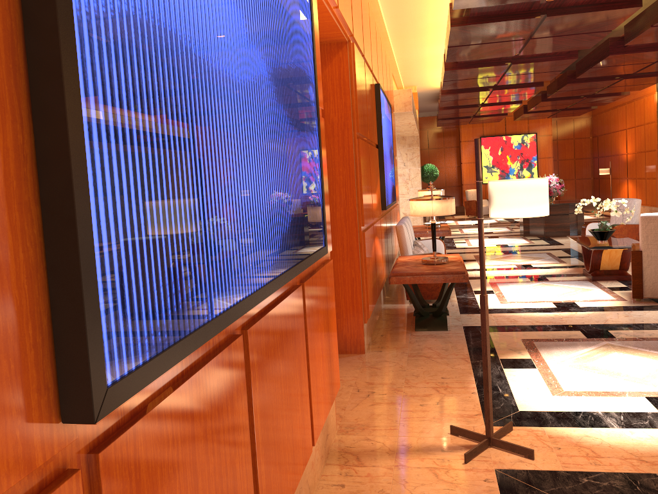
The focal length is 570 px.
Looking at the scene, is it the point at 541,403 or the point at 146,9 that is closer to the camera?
the point at 146,9

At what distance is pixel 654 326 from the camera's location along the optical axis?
5.19 meters

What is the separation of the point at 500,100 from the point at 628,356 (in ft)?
34.8

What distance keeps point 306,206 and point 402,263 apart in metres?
3.65

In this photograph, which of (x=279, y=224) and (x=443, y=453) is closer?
(x=279, y=224)

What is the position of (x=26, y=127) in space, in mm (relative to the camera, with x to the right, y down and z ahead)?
(-438, -139, 822)

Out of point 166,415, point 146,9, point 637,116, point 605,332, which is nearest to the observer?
point 146,9

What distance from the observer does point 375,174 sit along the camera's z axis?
610cm

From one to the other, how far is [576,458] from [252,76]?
2.51 metres

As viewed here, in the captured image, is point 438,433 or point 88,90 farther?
point 438,433

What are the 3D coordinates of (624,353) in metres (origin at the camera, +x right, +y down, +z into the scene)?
(2.33, 1.02, 4.49)

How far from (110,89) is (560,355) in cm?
440

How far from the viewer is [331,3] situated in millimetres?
3828

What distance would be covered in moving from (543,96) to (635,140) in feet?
15.7

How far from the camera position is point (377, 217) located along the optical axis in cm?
632

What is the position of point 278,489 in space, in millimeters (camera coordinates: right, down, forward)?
(-176, 925, 1985)

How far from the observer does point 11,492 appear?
0.79 m

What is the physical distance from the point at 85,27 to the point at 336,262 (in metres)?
4.06

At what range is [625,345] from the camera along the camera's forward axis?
4.68 metres

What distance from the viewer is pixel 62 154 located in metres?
0.83

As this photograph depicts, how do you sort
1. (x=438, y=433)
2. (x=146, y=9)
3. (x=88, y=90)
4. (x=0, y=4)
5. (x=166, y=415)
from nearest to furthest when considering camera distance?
1. (x=0, y=4)
2. (x=88, y=90)
3. (x=146, y=9)
4. (x=166, y=415)
5. (x=438, y=433)

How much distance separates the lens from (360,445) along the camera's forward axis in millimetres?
3193

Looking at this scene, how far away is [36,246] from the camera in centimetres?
83
